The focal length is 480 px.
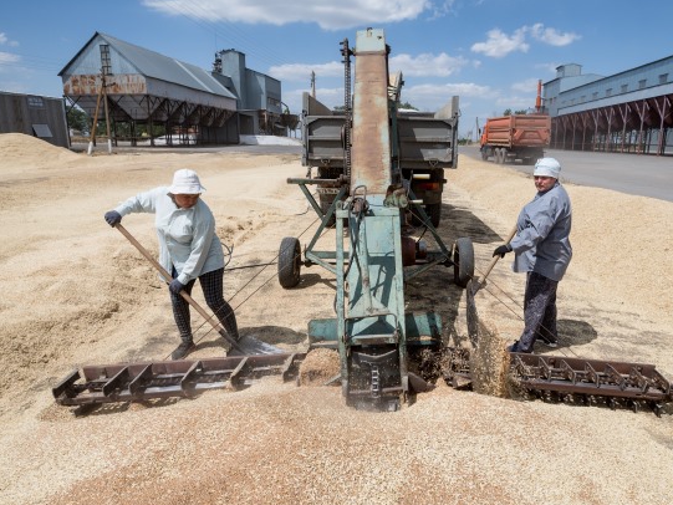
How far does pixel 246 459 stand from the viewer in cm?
266

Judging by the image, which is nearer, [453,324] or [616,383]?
[616,383]

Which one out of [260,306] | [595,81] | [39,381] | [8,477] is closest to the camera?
[8,477]

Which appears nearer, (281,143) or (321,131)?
(321,131)

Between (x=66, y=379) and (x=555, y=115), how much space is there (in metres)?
55.1

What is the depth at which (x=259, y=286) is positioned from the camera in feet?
22.6

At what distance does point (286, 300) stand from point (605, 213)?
7119 mm

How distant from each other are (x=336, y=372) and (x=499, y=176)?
52.9 ft

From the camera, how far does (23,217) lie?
11438mm

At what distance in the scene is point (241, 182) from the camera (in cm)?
1789

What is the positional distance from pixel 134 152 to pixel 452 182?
1963cm

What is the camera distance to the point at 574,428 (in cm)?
296

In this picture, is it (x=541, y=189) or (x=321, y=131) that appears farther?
(x=321, y=131)

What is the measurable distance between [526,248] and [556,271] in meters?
0.38

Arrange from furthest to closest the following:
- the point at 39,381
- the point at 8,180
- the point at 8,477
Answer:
the point at 8,180 → the point at 39,381 → the point at 8,477

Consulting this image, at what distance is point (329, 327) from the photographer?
4.13m

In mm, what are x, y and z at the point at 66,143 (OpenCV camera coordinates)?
(-14927, -6061, 29257)

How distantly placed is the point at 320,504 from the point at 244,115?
51.9 meters

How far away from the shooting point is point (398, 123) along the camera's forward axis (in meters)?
6.65

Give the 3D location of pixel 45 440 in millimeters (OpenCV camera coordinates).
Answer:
(-1828, 1204, 3263)

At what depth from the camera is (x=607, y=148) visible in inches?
1543

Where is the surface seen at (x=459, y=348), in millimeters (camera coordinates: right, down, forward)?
(1052, 819, 3943)

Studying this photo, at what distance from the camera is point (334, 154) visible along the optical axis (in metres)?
6.68
